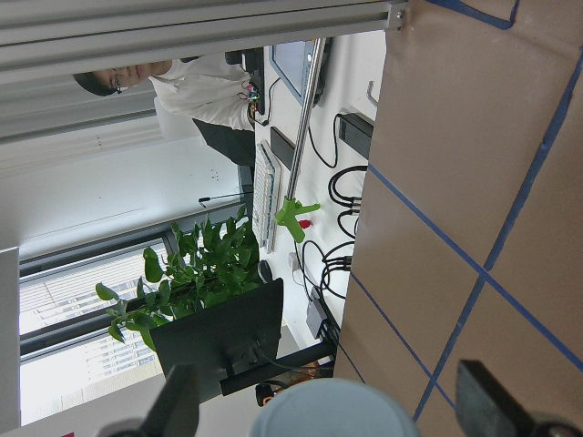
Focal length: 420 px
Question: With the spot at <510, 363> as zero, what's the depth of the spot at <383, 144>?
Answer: Roughly 107 millimeters

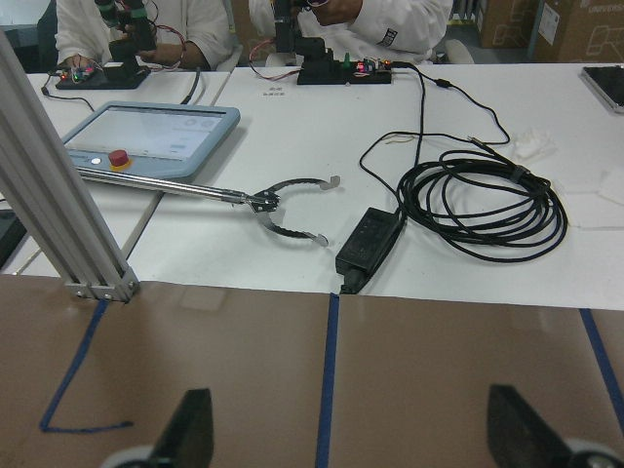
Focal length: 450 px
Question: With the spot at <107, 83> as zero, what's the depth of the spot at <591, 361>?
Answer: Roughly -611 millimeters

